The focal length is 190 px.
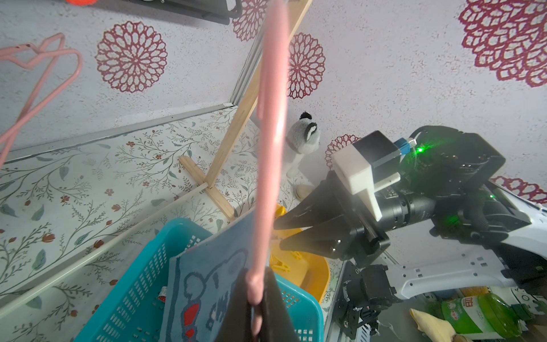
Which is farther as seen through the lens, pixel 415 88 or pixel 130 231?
pixel 415 88

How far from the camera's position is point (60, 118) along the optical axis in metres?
0.423

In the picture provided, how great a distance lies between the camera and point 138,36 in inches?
17.24

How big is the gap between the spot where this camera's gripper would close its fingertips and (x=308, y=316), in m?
0.367

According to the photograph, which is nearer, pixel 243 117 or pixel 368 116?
pixel 243 117

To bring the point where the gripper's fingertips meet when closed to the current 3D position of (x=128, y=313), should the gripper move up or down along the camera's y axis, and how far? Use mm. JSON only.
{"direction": "down", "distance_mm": 165}

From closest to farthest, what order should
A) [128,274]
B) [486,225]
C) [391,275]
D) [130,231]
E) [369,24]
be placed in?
[486,225] → [128,274] → [130,231] → [391,275] → [369,24]

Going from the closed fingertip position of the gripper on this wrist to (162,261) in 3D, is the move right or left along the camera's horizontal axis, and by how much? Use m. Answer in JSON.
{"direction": "left", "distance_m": 0.187}

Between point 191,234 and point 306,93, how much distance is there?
629 millimetres

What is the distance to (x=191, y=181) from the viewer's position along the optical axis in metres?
0.530

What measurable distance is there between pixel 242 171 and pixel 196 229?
0.307m

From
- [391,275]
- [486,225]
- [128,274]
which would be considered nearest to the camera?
[486,225]

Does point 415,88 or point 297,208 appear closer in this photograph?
point 297,208

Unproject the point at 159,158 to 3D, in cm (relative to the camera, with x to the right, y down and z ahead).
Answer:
(-27.7, -2.8, 52.4)

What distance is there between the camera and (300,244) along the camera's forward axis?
224 millimetres

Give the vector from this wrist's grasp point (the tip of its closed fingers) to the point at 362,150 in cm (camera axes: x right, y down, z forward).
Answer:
(9.1, -6.6, 7.5)

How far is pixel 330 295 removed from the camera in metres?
0.524

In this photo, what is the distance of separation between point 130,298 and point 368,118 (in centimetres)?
76.2

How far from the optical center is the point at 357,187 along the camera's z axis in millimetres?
172

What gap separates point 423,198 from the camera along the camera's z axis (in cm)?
22.3

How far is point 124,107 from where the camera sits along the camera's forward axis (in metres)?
0.528

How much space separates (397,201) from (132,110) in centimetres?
65.2

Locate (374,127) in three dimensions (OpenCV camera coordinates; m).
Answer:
(0.395, -0.134, 0.657)

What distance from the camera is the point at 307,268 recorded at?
0.538 m

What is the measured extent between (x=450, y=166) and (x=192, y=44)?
24.87 inches

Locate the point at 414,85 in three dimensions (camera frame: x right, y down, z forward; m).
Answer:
(0.459, -0.234, 0.564)

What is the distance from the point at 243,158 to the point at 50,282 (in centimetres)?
50.2
